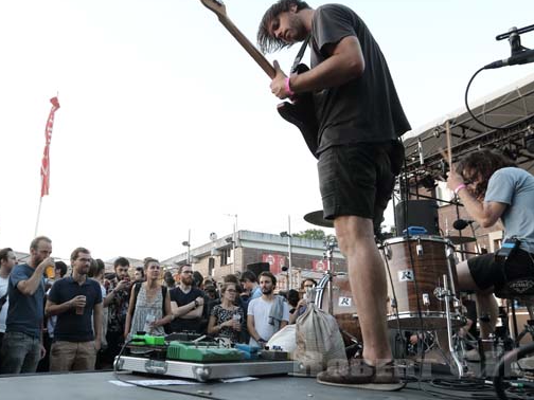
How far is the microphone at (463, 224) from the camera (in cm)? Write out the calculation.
Opposite edges: (454, 229), (471, 220)
Physical size across the view ~ 22.6 cm
Size in pixels = sqrt((471 - 454)**2 + (229 - 220)**2) = 19 px
Focal length ~ 480 px
Distance = focal length * physical size / size in pixels = 480 * 22.6 / 19 = 570.9 cm
